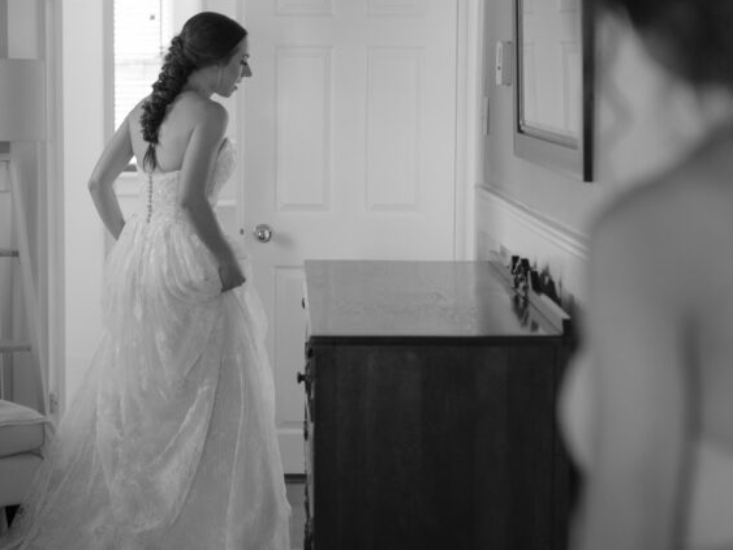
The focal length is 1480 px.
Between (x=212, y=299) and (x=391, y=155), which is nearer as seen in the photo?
(x=212, y=299)

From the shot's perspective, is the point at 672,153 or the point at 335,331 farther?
the point at 335,331

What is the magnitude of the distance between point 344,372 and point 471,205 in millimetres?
2371

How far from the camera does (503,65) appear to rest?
14.8 feet

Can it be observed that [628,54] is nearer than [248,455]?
Yes

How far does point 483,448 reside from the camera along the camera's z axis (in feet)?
9.98

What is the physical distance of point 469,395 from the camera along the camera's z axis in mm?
3026

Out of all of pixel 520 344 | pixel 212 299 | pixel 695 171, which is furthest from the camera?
pixel 212 299

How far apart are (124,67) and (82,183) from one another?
0.78 m

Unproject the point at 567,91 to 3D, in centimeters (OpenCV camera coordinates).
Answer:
(44, -40, 324)

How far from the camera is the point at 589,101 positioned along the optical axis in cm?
300

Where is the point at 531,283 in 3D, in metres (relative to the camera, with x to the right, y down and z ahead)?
(0.40, 0.02, 3.60)

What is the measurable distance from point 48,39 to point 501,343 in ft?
10.1

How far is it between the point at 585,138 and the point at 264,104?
258cm

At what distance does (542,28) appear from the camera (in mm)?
3492

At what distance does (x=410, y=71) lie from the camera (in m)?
5.46

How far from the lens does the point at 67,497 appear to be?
4452 mm

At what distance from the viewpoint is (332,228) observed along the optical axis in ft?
18.1

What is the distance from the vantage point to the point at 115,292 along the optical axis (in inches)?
175

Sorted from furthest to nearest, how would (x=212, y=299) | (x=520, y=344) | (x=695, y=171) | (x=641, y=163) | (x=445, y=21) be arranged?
(x=445, y=21) > (x=212, y=299) > (x=520, y=344) > (x=641, y=163) > (x=695, y=171)

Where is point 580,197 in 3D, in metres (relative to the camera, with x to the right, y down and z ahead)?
(0.48, -0.18, 3.37)

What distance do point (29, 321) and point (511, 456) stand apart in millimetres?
2696

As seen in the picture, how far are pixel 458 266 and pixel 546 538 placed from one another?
1273 millimetres
